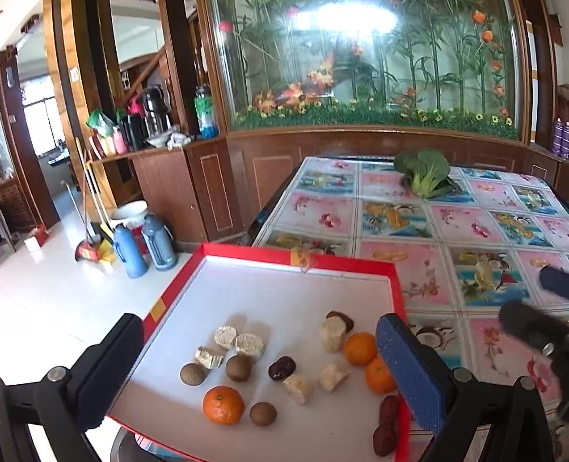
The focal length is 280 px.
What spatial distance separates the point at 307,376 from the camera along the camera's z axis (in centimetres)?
22.5

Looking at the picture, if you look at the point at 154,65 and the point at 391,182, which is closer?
the point at 391,182

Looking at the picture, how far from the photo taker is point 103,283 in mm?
1540

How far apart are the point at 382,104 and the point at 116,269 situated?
1975 mm

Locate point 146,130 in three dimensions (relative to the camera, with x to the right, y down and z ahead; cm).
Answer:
(-85.1, -64.2, 148.6)

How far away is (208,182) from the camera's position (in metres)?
1.527

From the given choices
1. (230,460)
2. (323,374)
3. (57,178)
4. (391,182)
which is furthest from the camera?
(57,178)

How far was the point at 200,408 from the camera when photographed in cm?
19.5

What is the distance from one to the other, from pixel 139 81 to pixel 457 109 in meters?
2.053

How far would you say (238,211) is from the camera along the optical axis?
66.67 inches

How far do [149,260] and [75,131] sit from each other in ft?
3.784

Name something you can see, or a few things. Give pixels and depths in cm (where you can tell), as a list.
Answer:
- glass floral display [351, 55]
- green leafy vegetable [424, 174]: 50.8 cm
- red-rimmed tray [351, 266]: 33.8 cm
- flowery patterned cloth [462, 229]: 41.7 cm

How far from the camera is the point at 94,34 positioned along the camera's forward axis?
1.266 m

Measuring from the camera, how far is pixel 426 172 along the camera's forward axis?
0.508 m

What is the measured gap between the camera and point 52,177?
290.8 cm

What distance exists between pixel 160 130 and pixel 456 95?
5.849ft

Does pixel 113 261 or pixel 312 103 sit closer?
pixel 312 103

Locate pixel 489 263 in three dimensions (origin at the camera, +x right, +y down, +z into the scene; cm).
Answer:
(31.7, 4.6, 33.4)
